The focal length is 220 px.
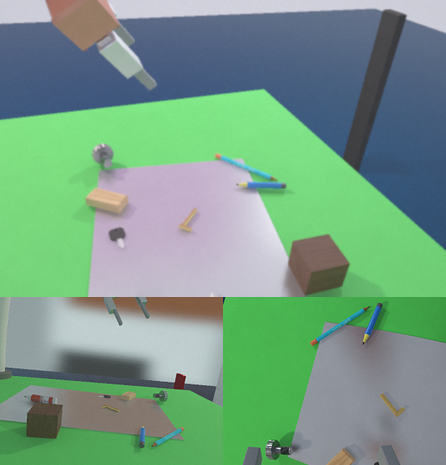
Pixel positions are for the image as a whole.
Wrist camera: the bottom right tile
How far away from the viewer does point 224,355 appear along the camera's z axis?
18.56 inches

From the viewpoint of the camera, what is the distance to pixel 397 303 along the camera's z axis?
393mm

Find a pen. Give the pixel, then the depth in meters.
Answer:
(372, 321), 0.386 meters

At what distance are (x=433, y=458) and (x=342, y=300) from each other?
1.126 feet

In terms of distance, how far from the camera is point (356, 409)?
376 mm

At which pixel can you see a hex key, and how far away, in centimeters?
[392,406], 35.6 centimeters

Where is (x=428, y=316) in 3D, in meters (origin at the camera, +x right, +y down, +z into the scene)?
(0.182, -0.120, 0.375)

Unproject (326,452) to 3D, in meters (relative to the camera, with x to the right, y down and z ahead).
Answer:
(-0.013, 0.127, 0.375)

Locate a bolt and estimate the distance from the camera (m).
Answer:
(276,450), 0.368 m

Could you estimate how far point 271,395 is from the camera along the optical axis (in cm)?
42.2

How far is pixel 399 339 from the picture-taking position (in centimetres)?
37.9

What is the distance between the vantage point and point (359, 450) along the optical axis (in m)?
0.362

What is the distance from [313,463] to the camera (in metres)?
0.376

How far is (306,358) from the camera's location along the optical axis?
1.371 ft

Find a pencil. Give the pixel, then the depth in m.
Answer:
(339, 326), 0.405 m
